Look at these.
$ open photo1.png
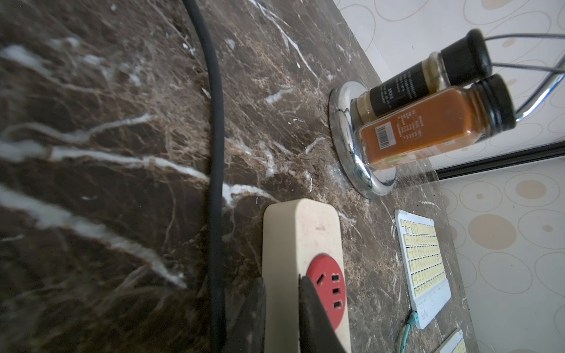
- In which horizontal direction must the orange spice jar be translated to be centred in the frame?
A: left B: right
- A
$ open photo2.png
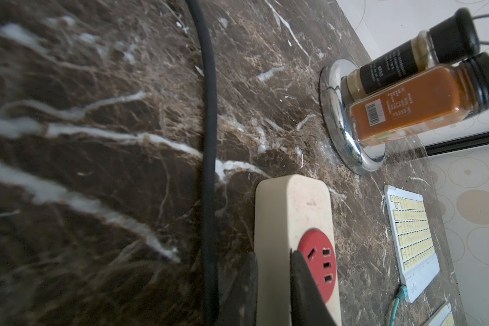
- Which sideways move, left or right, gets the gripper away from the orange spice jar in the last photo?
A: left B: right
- A
